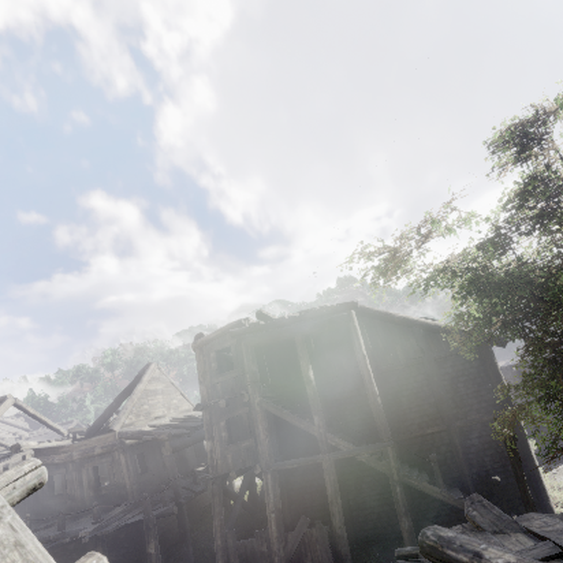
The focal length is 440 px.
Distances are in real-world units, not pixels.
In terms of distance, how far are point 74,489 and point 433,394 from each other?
16332mm

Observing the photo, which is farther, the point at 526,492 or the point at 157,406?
the point at 157,406

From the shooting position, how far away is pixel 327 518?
17.6m

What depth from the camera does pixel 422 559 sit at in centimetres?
622

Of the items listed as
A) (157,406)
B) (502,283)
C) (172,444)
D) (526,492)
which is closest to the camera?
(502,283)

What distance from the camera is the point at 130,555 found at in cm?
1841

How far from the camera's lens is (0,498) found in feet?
9.31

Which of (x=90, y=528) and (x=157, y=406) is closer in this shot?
(x=90, y=528)

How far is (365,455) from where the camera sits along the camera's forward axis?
15884 mm

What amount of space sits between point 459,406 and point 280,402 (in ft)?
24.9

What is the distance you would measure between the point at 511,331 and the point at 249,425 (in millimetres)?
10503

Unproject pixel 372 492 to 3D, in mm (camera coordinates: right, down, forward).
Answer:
(3782, 8753, 17442)

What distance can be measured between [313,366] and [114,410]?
11.4m

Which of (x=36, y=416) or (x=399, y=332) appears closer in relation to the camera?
(x=399, y=332)

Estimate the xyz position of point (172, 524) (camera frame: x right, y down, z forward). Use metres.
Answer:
(-5.17, 11.84, 21.09)

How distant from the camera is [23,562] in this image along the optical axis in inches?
102

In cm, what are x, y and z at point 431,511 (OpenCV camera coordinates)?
(598, 922, 1669)

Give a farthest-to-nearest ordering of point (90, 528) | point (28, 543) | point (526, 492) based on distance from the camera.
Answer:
point (90, 528), point (526, 492), point (28, 543)

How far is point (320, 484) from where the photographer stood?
18002mm

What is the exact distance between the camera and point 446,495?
1487cm

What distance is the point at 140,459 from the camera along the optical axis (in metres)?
20.9

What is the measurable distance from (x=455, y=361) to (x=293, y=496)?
8.95m

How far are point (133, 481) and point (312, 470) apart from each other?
777 cm
